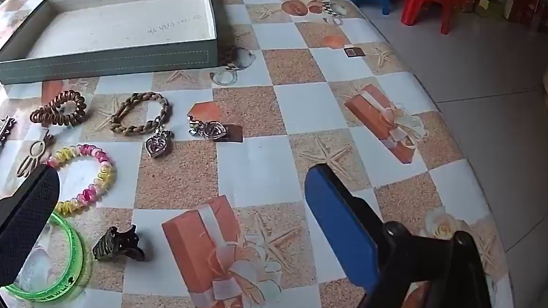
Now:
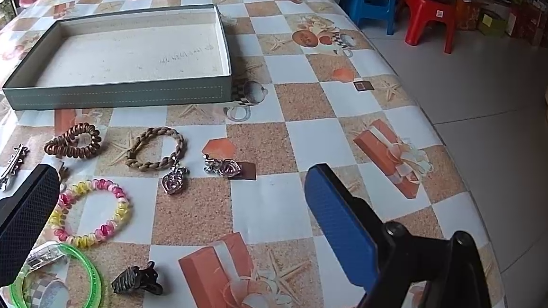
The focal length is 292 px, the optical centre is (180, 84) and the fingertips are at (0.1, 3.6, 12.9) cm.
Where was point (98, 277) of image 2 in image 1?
[79, 243]
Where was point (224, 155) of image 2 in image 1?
[209, 118]
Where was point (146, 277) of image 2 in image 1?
[127, 241]
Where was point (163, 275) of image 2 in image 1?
[145, 240]
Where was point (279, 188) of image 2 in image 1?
[267, 150]
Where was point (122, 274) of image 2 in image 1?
[102, 238]
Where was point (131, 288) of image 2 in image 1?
[111, 253]
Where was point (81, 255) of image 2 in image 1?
[63, 222]
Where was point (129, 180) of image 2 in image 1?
[113, 145]
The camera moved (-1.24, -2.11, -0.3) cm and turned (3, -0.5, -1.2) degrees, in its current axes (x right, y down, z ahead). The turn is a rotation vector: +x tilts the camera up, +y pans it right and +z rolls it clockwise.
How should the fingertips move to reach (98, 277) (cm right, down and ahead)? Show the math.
Same point in image 1: (79, 243)
Lens distortion: large, but it mostly cancels out here
With the camera's turn undone = (79, 243) rotated by (-3, 0.5, 1.2) degrees = (75, 261)
Shift in x = 75 - 98 = -23 px
Pixels from centre = 75 - 180 = -105 px
Depth = (focal length * move right - pixels from centre * move ahead) / shift = (292 * (-1.24) - (-105) * (-0.3)) / (-23) = (-362.08 - 31.5) / (-23) = -393.58 / (-23) = 17.1 cm
Right of the camera ~ -6.0 cm
Down from the camera ~ 14.0 cm
Offset = (right, down, depth) - fingertips = (-6.0, 14.0, 17.1) - (0.1, 3.6, 12.9) = (-6.1, 10.4, 4.2) cm
Would the fingertips close on that exact spot? no
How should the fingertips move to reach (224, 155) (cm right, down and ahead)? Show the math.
Same point in image 1: (209, 118)
Lens distortion: too large to triangulate
Depth ~ 26.8 cm
Right of the camera ~ 4.1 cm
Down from the camera ~ 6.8 cm
Offset = (right, down, depth) - fingertips = (4.1, 6.8, 26.8) - (0.1, 3.6, 12.9) = (4.0, 3.2, 13.9) cm
Would the fingertips close on that exact spot? no
